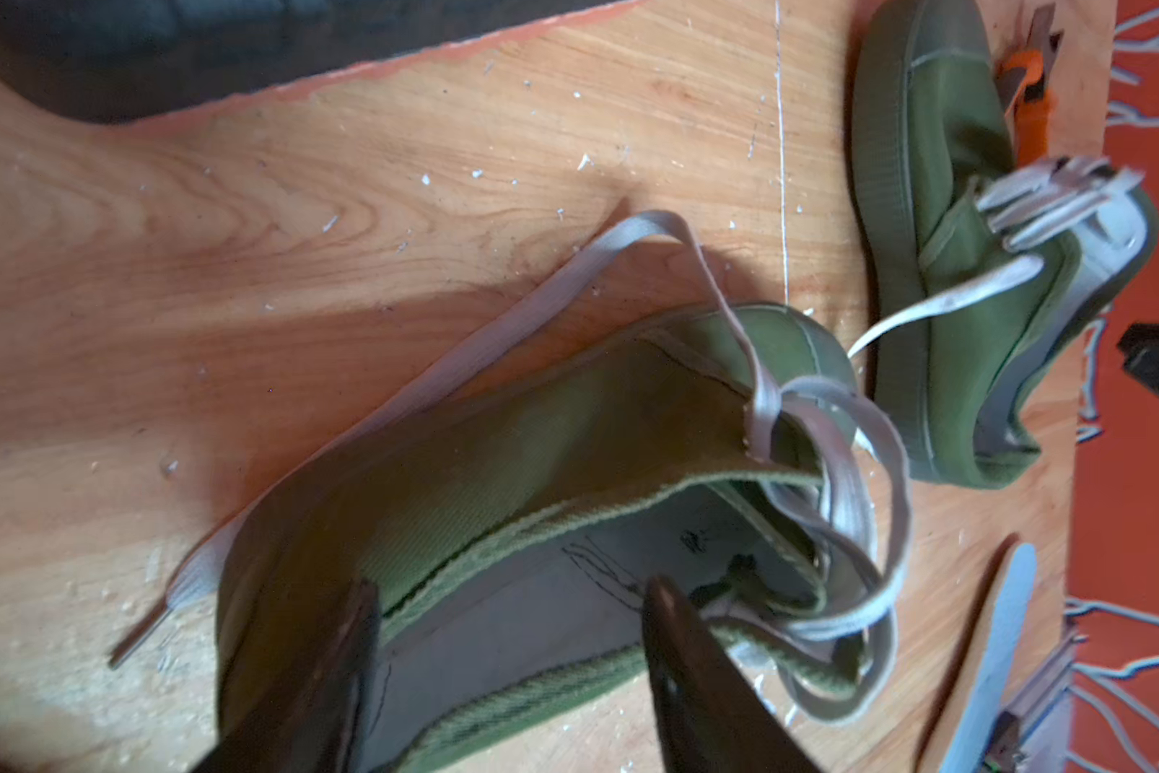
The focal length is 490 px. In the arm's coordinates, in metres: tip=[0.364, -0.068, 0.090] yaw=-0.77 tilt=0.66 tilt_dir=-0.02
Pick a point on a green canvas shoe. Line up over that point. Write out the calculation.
Green canvas shoe: at (1002, 251)
Going straight down, the gripper lands at: (471, 561)
Offset right in the picture ≈ 0.290 m
Offset up in the picture ≈ 0.080 m
Picture right, in the arm's axes = (cos(yaw), sin(yaw)) = (cos(-0.77), sin(-0.77)) = (0.718, -0.696)
Picture up, in the arm's axes = (-sin(yaw), cos(yaw)) = (0.696, 0.718)
Move = offset right × picture right + offset up × picture up = 0.290 × (0.718, -0.696) + 0.080 × (0.696, 0.718) = (0.264, -0.144) m
Target = tip + move = (0.364, -0.068) + (0.264, -0.144) = (0.628, -0.212) m
Length of the move = √(0.264² + (-0.144)²) = 0.301 m
Already lined up (within 0.02 m)? 0.301 ≥ 0.02, so no
